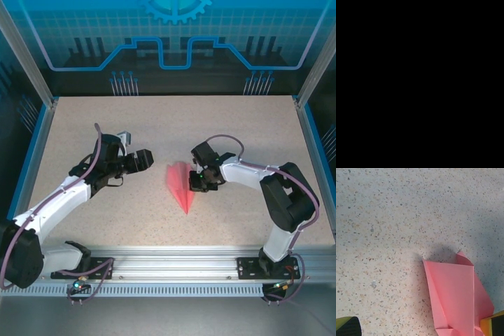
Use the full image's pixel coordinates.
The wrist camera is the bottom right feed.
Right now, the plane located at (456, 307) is 18.2 cm from the gripper tips.
